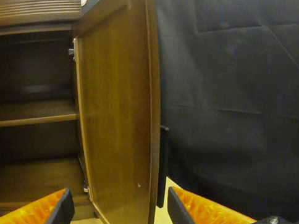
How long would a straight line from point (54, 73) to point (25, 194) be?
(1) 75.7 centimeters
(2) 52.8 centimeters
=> 2
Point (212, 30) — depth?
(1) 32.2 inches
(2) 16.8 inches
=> 1
